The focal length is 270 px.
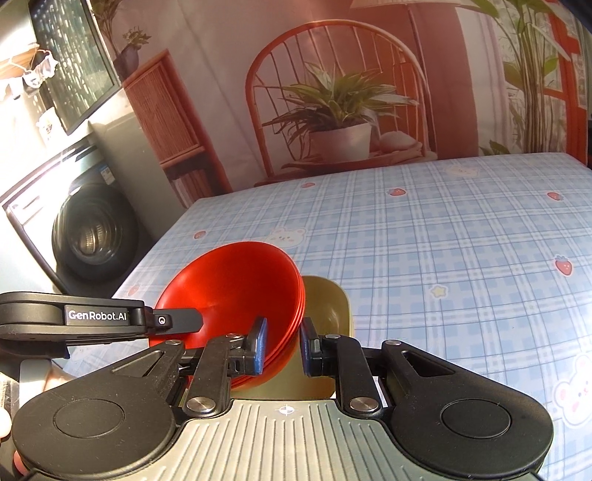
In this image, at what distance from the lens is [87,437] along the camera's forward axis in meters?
0.04

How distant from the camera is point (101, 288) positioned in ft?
3.72

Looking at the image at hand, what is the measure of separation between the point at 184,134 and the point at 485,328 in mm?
753

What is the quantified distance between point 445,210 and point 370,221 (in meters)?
0.11

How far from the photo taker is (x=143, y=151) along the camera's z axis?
1.14 metres

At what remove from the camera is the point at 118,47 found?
49.2 cm

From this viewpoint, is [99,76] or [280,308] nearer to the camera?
[280,308]

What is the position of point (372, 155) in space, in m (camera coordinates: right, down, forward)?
(0.205, -0.237, 0.586)

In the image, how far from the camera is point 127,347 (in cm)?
32.3

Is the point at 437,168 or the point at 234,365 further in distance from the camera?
the point at 437,168

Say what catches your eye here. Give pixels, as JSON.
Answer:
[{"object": "olive plate", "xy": [328, 300]}]

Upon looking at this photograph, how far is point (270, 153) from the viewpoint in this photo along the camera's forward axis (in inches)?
25.79

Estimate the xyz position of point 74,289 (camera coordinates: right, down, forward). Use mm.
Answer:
(-961, 144, 1000)

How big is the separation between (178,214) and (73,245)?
0.57m

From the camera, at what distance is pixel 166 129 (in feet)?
2.14

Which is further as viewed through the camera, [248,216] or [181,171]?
[181,171]

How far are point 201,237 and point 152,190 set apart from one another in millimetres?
993

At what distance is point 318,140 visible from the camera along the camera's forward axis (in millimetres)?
599
